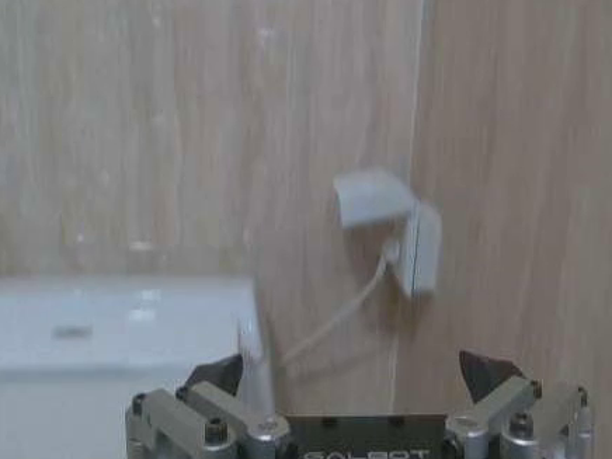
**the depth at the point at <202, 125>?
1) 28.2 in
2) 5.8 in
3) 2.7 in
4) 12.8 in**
1

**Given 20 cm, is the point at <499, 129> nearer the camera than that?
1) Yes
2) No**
2

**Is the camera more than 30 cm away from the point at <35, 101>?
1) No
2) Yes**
2

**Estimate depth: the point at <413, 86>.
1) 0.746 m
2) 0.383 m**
1

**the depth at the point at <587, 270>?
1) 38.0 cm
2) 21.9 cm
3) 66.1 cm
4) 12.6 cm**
1

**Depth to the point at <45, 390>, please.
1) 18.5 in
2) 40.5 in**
1

